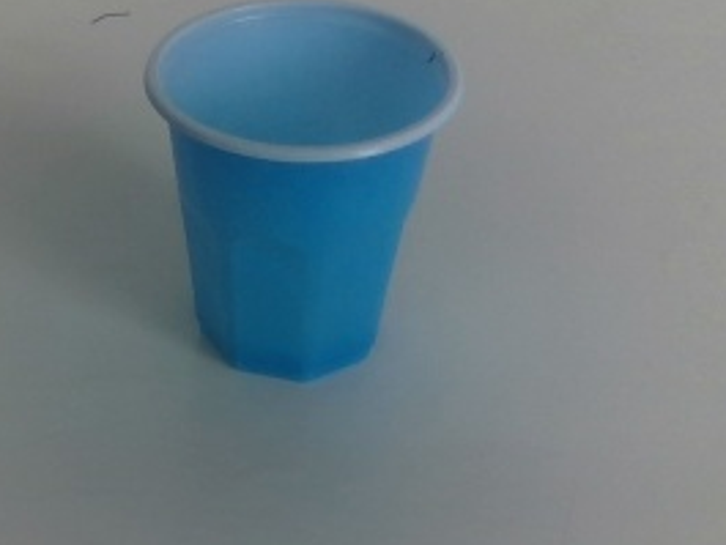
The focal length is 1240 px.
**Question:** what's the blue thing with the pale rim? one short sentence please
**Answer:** it's a plastic cup.

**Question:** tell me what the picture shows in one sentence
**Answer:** a blue plastic cup with a pale rim stands upright and open on a plain light grey surface.

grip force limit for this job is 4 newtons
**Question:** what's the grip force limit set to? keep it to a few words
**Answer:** 4 newtons

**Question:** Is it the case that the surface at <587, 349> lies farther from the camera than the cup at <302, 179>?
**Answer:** Yep.

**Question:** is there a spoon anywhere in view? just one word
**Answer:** no

